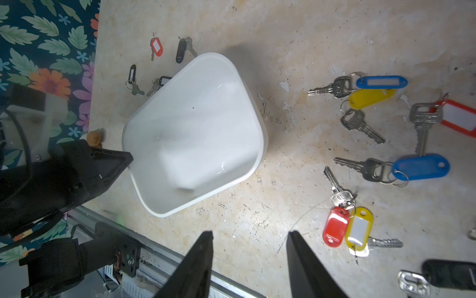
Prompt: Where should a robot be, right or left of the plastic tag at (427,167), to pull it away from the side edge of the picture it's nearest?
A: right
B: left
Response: B

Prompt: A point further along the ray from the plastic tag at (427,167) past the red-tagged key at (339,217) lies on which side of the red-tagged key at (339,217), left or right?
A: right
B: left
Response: B

